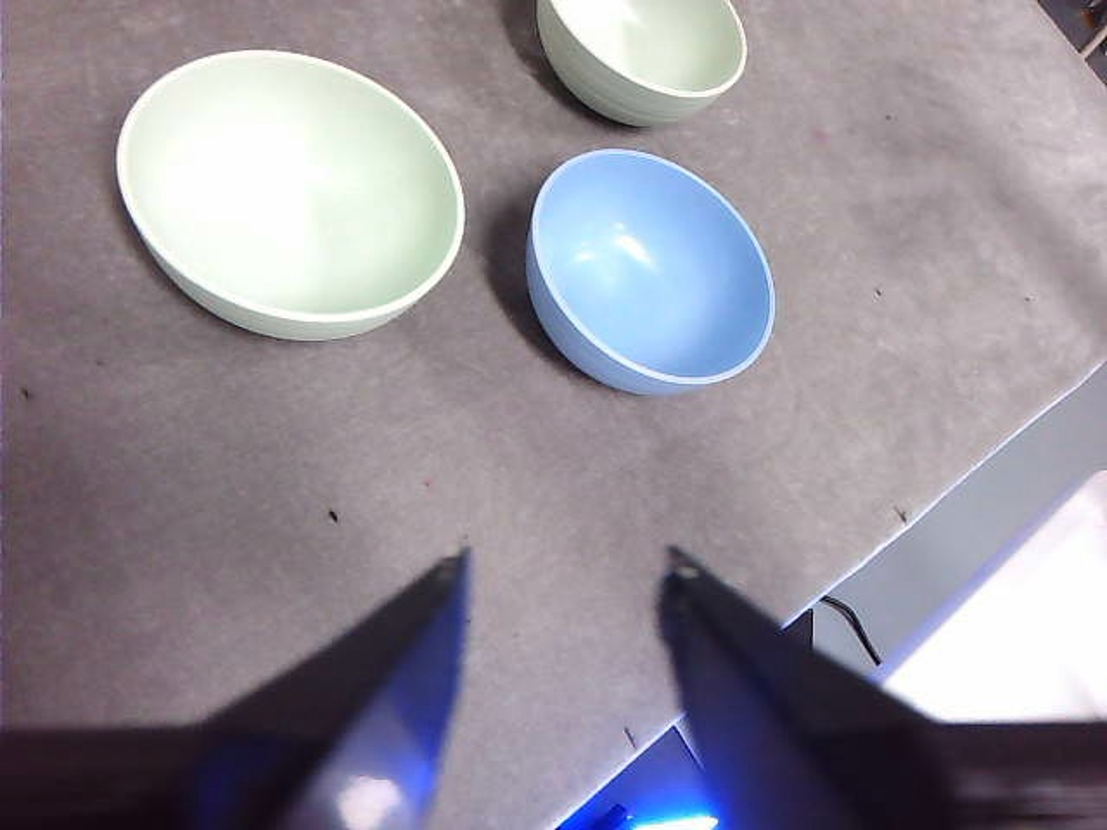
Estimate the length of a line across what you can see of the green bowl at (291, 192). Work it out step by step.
Actual span ≈ 13.7 cm
Edges: (170, 73), (405, 308)
Span in pixels = sqrt((405 - 170)^2 + (308 - 73)^2) = 332 px
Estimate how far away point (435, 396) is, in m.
0.377
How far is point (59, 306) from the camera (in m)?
0.326
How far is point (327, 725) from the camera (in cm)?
6.9
